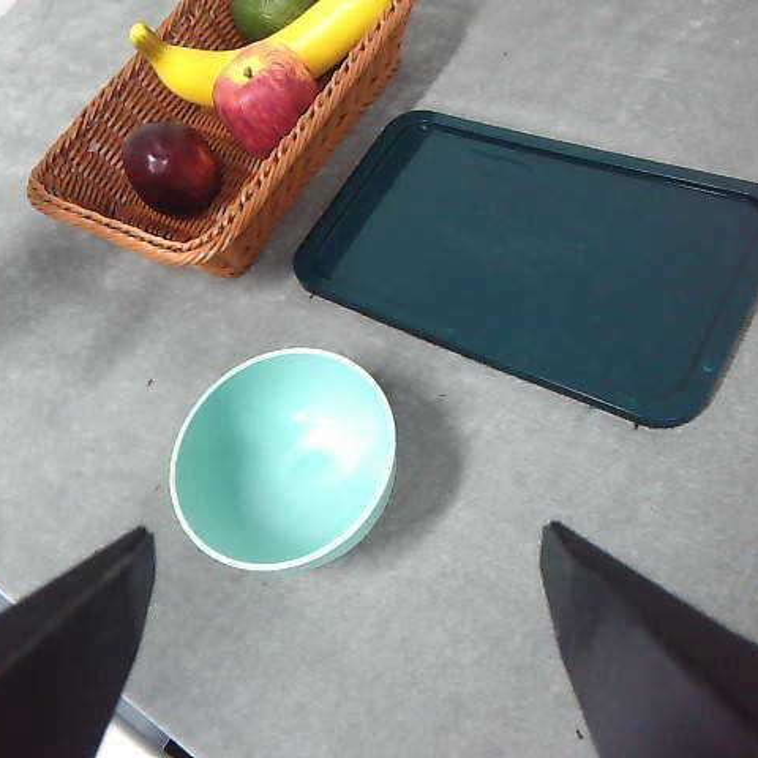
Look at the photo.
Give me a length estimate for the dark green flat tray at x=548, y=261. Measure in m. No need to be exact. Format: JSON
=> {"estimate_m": 0.27}
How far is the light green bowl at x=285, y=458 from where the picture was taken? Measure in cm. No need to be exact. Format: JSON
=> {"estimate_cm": 42}
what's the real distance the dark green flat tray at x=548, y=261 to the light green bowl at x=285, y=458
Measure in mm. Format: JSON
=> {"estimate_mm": 197}
